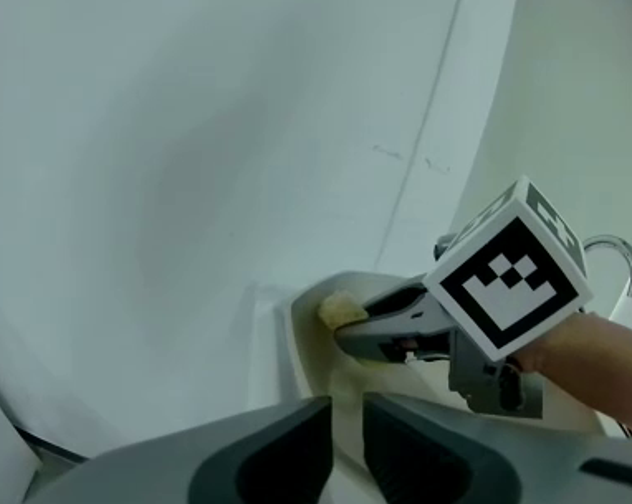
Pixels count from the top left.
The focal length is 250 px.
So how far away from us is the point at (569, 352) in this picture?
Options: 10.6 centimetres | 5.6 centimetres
10.6 centimetres
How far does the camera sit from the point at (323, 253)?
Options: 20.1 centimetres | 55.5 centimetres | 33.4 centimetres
33.4 centimetres
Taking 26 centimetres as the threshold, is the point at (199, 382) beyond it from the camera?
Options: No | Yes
Yes
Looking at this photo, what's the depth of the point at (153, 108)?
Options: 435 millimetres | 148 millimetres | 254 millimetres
254 millimetres
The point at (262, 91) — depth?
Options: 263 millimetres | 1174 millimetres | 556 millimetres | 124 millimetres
263 millimetres
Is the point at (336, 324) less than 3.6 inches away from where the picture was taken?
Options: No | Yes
No
